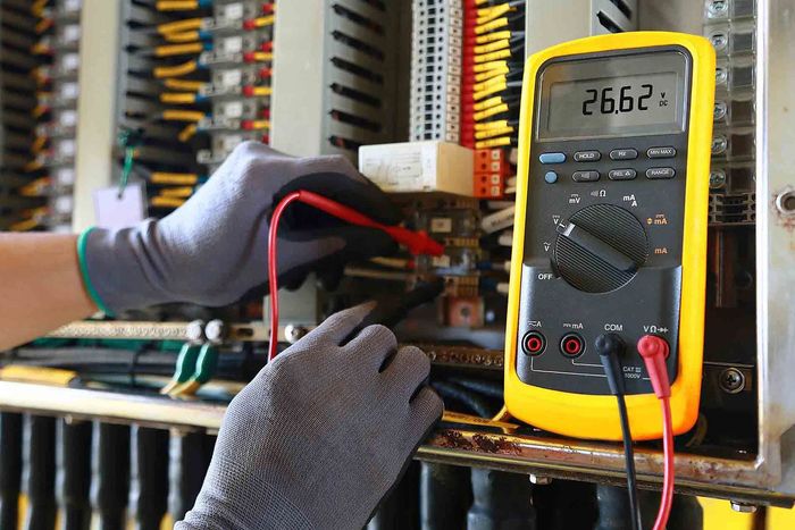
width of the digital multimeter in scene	8.9 centimetres.
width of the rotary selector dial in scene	4.5 centimetres.
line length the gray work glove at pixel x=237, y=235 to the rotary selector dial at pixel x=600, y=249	22.5 centimetres.
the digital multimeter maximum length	19.2 centimetres.
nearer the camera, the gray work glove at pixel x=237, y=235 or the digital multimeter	The digital multimeter.
